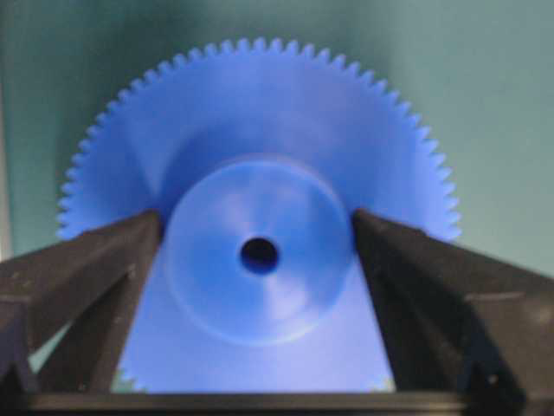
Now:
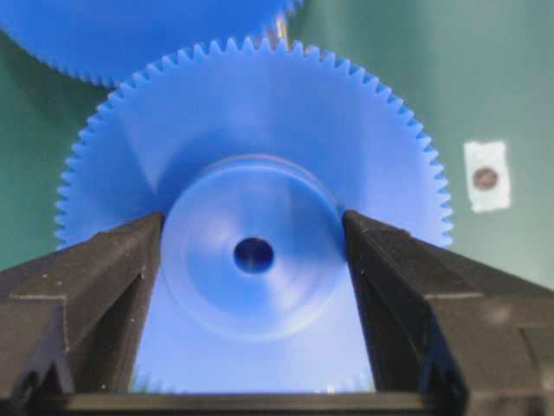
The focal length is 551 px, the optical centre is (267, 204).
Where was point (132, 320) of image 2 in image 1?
moved
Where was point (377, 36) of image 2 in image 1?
out of view
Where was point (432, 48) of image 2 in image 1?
out of view
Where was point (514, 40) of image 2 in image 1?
out of view
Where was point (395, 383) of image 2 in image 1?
on the gripper
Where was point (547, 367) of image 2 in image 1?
moved
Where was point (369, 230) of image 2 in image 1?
moved
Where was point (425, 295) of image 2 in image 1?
on the gripper
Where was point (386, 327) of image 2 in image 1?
on the gripper
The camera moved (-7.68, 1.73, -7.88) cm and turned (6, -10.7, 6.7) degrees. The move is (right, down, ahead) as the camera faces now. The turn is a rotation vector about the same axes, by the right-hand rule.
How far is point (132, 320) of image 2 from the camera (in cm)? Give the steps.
Same point in image 1: it moved, so can't triangulate
Estimated depth ≈ 14.4 cm
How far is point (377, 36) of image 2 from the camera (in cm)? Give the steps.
Same point in image 1: out of view, so can't triangulate
Estimated depth ≈ 23.2 cm
